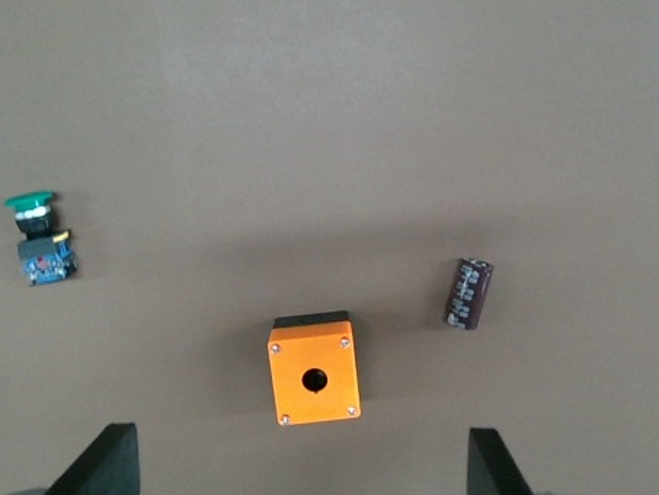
Measured from the camera, the closer of the green-capped button @ (40, 239) and the surface at (336, 457) is the green-capped button @ (40, 239).
Taking depth into account, the green-capped button @ (40, 239) and the small black component @ (467, 293) are 15.0 in apart.
The camera is separated from the surface at (639, 69) by 19.4 in.
The surface at (277, 291) appears at a camera distance of 21.0 in.
